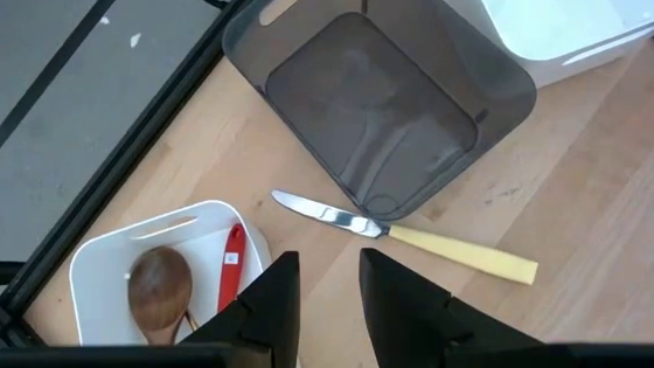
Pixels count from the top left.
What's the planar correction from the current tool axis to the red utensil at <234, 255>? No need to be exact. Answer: Left by 5 cm, down by 9 cm.
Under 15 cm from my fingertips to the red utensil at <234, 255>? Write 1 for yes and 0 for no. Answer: 0
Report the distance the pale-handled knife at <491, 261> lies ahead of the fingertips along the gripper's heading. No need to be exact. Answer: 15 cm.
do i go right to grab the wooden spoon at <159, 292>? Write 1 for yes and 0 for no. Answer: 0
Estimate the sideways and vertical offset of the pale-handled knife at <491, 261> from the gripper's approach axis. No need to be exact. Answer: Right by 14 cm, down by 9 cm.
